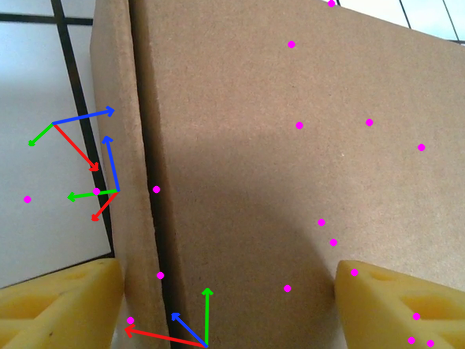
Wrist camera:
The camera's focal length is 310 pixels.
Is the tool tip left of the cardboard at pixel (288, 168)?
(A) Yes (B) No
A

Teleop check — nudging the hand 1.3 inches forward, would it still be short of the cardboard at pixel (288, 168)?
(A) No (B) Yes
A

